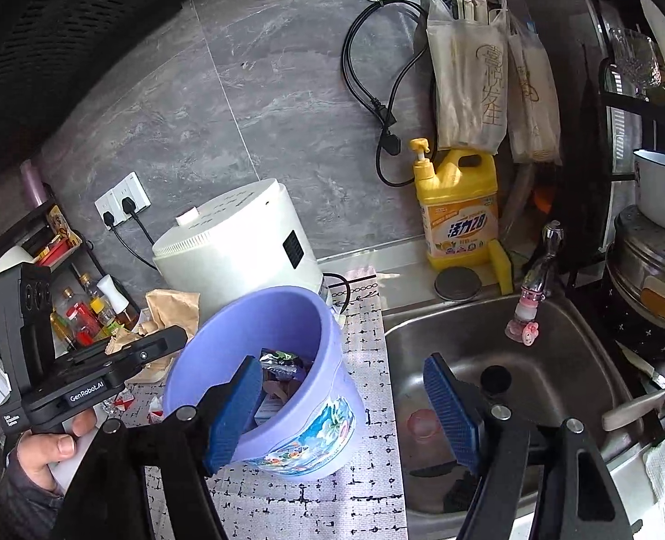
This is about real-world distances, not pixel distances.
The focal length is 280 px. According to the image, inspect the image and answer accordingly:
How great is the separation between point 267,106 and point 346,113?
0.441 ft

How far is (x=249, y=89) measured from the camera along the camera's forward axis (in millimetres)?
393

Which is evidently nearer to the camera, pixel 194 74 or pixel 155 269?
pixel 194 74

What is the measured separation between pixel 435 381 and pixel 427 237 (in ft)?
1.316

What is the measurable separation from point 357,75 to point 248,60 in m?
0.187

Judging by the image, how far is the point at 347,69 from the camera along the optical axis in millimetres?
368

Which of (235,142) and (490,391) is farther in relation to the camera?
(235,142)

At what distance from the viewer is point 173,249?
0.304m

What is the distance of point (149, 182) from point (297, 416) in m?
0.559

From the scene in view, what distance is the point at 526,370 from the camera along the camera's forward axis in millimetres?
401

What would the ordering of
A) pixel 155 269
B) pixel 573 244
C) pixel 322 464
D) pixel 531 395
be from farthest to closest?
pixel 155 269, pixel 531 395, pixel 573 244, pixel 322 464

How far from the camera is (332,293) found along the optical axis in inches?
21.04

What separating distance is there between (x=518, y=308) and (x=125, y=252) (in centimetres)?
82.2

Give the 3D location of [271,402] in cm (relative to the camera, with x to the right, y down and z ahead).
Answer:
(-7.7, 16.6, 31.9)

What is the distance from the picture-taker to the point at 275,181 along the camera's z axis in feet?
1.260

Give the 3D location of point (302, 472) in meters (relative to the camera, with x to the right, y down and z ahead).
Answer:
(-0.031, 0.198, 0.222)

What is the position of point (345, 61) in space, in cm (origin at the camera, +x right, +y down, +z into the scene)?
(1.8, -33.8, 36.0)

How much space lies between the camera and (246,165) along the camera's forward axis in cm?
47.2

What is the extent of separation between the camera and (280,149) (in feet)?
1.492

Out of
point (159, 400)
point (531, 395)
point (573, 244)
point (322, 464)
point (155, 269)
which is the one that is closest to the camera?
point (322, 464)

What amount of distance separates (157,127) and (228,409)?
564mm

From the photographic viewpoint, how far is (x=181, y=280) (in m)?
0.329
